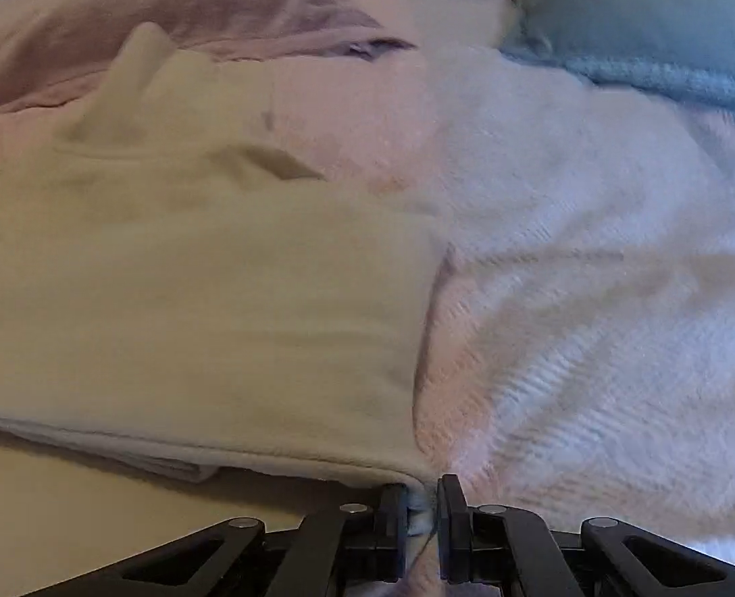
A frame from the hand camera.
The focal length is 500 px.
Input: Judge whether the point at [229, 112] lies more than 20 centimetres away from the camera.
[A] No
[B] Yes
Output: B
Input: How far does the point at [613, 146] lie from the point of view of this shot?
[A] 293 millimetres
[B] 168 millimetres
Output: A
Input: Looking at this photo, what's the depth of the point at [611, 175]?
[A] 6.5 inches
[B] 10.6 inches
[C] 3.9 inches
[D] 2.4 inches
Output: B
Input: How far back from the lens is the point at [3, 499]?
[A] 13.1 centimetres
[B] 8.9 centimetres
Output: A
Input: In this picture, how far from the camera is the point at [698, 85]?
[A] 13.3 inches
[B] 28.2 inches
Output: A
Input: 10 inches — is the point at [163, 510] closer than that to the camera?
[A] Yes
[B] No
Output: A
